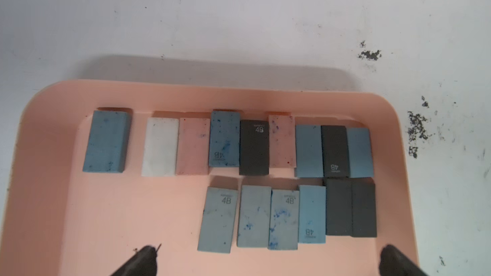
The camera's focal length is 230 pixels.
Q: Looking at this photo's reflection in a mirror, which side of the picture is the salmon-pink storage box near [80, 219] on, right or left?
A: Right
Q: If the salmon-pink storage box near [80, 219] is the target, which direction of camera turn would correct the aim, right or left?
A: Left
